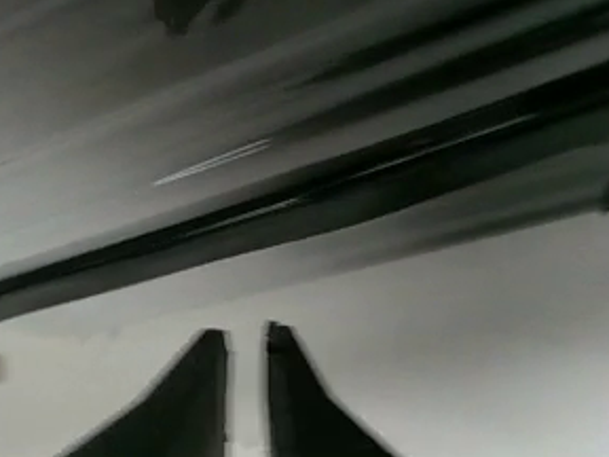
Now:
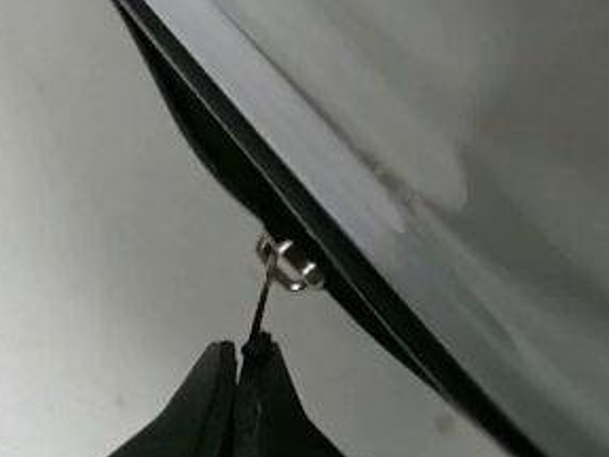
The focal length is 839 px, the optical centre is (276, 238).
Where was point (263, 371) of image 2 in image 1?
on the gripper
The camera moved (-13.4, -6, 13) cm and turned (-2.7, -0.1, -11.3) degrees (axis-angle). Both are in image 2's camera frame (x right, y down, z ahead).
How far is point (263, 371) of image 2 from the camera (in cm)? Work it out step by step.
Match in image 1: it moves with the camera, so can't triangulate
Estimated depth: about 11.9 cm
